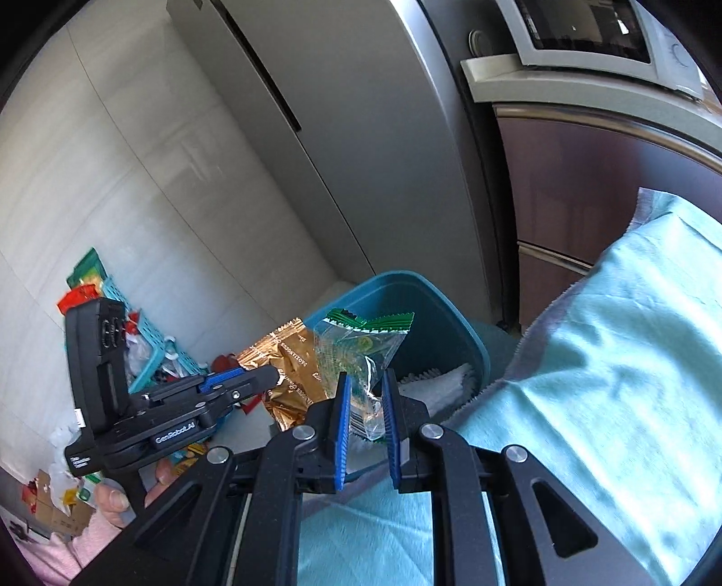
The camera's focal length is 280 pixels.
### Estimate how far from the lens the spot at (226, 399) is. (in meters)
About 0.149 m

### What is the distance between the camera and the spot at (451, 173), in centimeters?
About 47.3 cm

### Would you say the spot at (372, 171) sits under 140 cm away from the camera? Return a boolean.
True

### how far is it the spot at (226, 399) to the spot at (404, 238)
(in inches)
About 27.7 in

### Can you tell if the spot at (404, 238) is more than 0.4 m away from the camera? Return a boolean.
True

